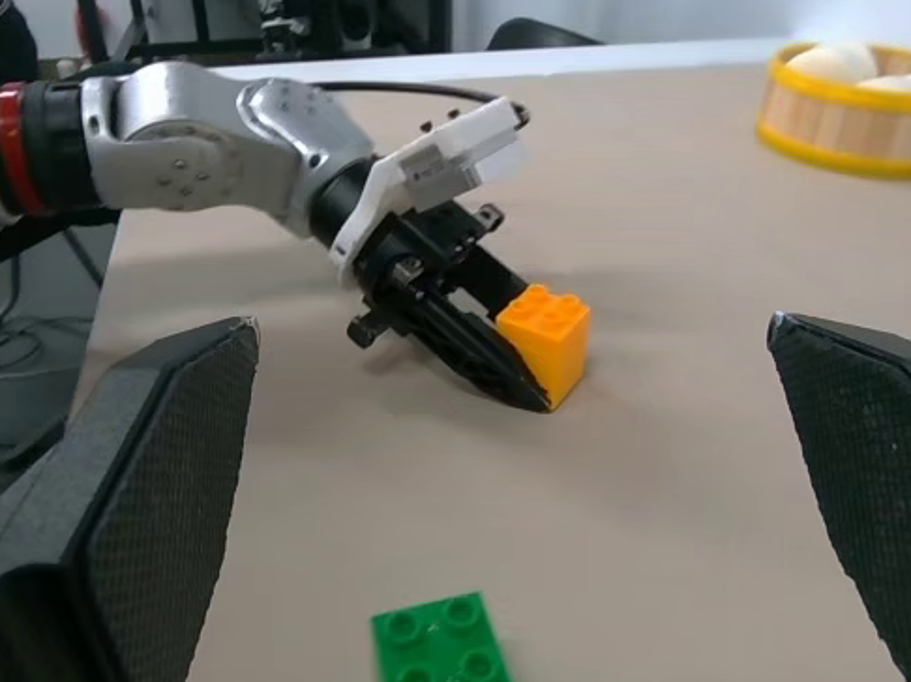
Set the gripper width for the held cube seen at (542, 340): how wide is it (centimeters)?
3.5 cm
Compute the depth of the held cube seen at (542, 340) in camera coordinates. I need it in centimeters.
30.2 cm
Camera distance of the green cube seen at (443, 658) (centimeters)?
18.6 cm
